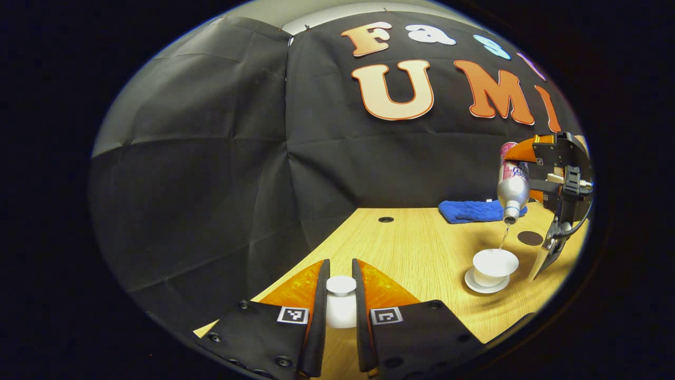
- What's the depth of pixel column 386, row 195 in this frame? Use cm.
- 66.5cm
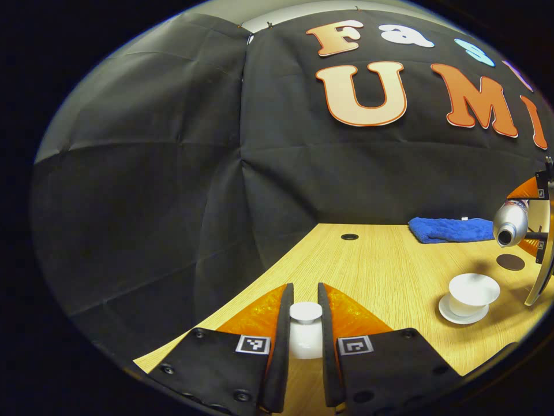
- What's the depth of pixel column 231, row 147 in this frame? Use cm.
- 60.1cm
